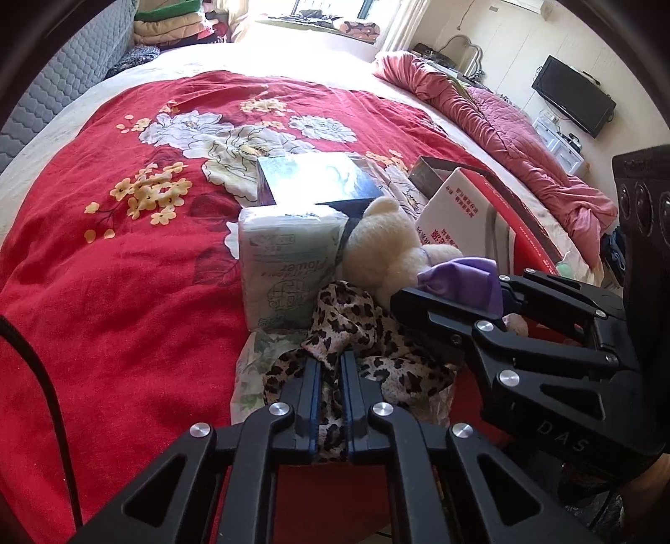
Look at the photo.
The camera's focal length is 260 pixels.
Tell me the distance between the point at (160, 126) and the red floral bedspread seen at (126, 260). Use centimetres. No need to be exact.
About 27cm, straight-line.

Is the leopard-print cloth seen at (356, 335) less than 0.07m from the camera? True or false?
false

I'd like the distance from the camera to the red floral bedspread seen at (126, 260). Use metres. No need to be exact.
0.14m from the camera.

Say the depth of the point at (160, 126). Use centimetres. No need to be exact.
26cm or so.

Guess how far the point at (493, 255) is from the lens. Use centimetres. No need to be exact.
I'd estimate 18cm.

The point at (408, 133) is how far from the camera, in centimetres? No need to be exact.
I'd say 44cm.

